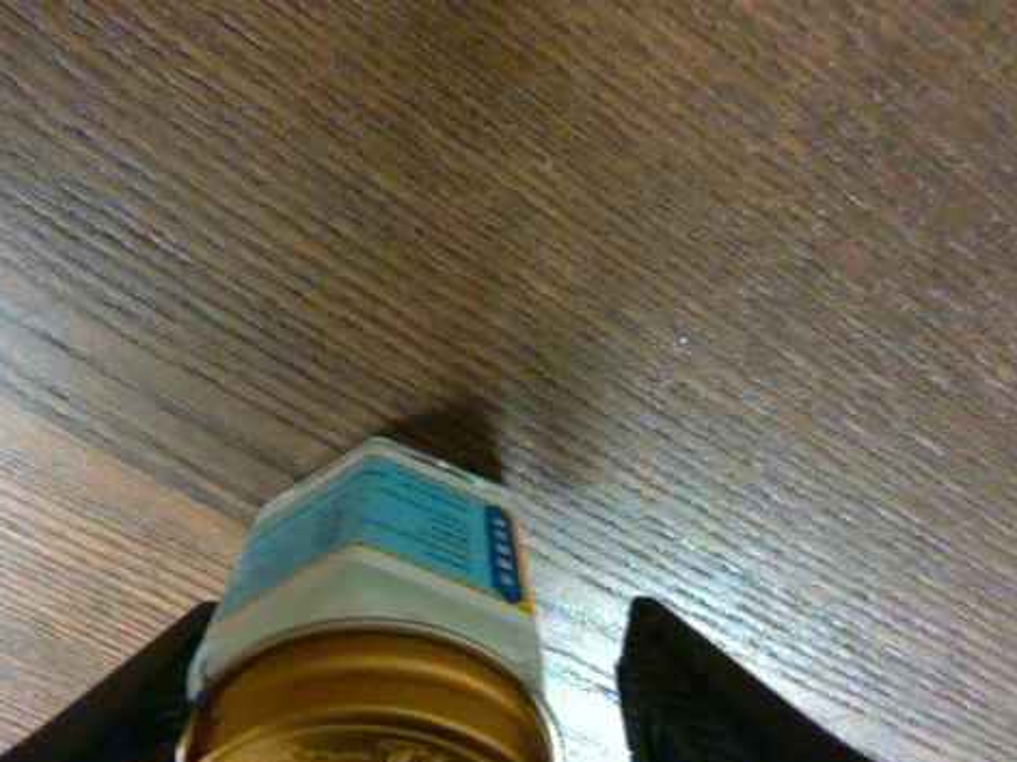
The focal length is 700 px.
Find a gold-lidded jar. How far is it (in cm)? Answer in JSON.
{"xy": [357, 702], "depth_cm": 6.0}
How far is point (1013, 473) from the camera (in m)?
0.108
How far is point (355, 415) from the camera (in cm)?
10.7
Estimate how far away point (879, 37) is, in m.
0.088
